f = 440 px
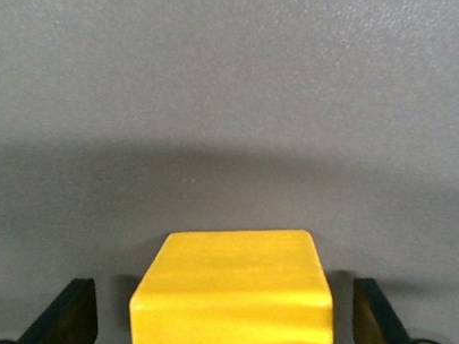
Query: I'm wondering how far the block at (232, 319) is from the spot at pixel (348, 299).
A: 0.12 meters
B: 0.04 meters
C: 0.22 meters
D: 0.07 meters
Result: D
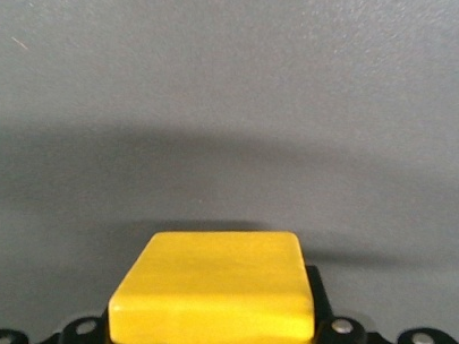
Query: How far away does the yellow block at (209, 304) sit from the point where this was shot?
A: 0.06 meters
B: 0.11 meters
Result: B
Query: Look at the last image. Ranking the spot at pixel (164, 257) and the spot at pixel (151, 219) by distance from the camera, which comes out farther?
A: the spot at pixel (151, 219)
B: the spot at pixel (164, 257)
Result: A
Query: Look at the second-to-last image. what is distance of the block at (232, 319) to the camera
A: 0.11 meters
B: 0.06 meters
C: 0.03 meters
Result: A
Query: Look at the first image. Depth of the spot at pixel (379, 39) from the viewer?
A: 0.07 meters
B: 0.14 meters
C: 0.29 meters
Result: B
